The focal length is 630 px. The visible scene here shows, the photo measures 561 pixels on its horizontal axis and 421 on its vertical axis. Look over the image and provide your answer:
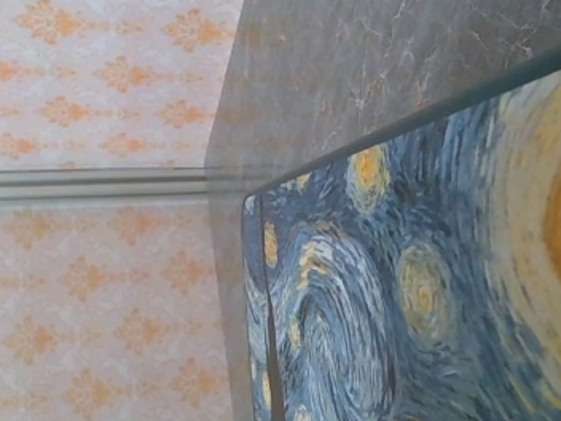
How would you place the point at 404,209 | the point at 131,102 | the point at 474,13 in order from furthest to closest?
the point at 131,102 > the point at 474,13 > the point at 404,209

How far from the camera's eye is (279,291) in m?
0.157

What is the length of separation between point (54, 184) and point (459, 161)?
771 mm

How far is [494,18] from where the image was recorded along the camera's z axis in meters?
0.193

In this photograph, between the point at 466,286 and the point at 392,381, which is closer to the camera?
the point at 466,286

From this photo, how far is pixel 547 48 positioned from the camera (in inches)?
6.65

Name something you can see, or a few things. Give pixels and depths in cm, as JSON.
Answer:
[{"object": "starry-night lid", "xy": [555, 346], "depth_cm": 6.5}]

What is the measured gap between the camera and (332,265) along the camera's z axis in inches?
4.92

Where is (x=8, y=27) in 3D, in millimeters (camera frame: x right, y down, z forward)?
(-235, -157, 555)

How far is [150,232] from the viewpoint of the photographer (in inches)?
32.19

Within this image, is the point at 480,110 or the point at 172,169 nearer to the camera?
the point at 480,110

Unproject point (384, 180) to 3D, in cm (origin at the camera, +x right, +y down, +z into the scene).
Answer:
(1.7, -0.5, 10.2)

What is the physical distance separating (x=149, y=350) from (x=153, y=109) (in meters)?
0.287

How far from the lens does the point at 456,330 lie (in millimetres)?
84

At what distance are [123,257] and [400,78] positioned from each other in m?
0.604

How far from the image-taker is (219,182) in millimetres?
689

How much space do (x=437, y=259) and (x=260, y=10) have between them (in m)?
0.421

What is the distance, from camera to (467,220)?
0.080 meters
